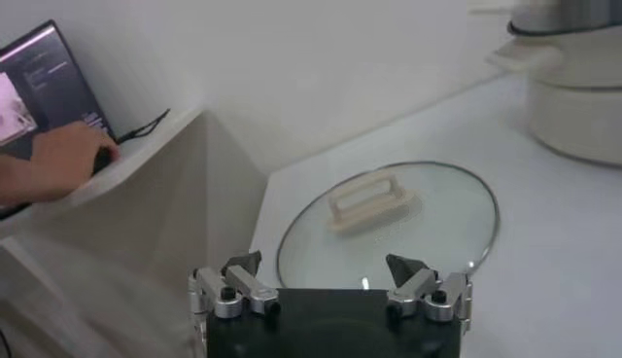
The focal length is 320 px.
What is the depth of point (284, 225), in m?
0.512
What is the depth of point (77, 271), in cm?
87.4
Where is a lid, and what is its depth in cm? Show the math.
Position in the image: (413, 210)
Edge pixels: (279, 248), (497, 206)
Size in pixels = sqrt((497 - 279)^2 + (248 - 206)^2) = 222 px
Real size: about 28.1 cm
Distance = focal length * real size / size in pixels = 320 * 28.1 / 222 = 40.5 cm
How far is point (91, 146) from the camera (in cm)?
43.2
